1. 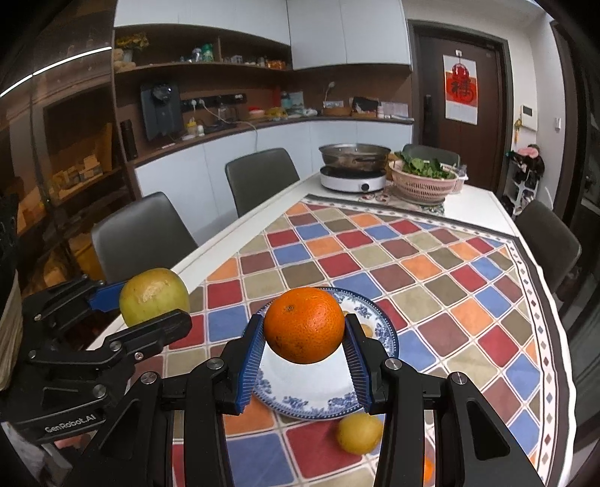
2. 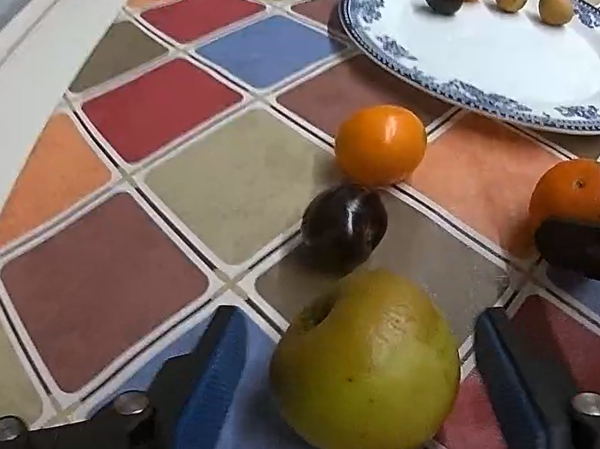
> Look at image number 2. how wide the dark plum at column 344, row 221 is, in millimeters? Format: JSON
{"estimate_mm": 28}
